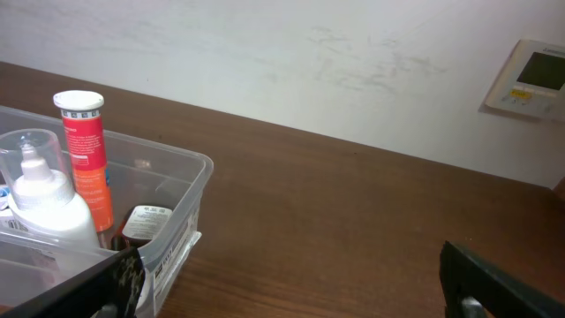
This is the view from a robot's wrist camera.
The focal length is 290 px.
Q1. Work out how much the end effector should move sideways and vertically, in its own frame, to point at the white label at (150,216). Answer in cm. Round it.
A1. The sideways and vertical offset from the gripper's axis to the white label at (150,216) is 12 cm to the left and 9 cm down.

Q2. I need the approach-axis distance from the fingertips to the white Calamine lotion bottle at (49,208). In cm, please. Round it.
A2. I'd say 7 cm.

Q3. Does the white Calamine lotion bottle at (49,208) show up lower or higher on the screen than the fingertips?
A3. In the frame, the white Calamine lotion bottle at (49,208) appears higher than the fingertips.

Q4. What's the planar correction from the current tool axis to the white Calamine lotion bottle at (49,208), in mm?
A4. The gripper should go 141 mm to the left and 29 mm down.

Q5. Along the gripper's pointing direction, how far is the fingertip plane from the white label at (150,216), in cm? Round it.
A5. 15 cm ahead.

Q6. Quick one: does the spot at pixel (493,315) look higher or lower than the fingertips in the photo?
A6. The spot at pixel (493,315) is lower in the photo.

